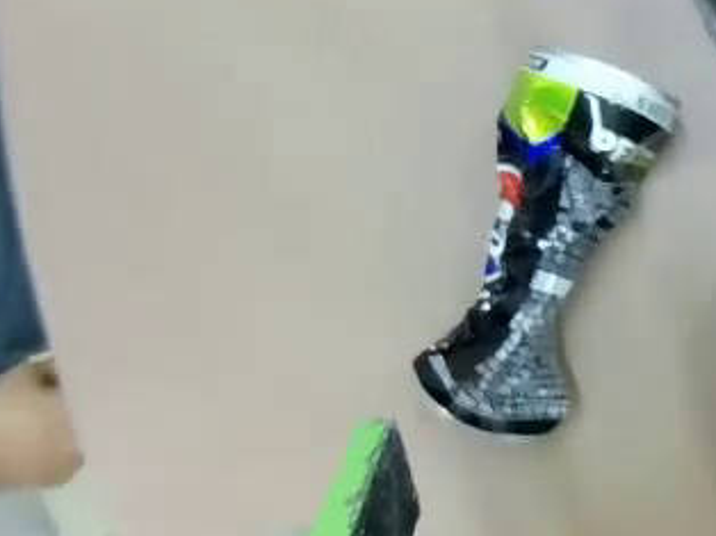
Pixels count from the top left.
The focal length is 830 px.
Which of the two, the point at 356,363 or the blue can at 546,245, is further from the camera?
The point at 356,363
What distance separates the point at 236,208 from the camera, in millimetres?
356 mm
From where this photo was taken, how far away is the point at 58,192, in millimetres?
398 mm
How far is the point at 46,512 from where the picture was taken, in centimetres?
164.6 cm
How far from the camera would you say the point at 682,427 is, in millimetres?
287 mm
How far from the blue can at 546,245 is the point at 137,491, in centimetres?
24.5 cm
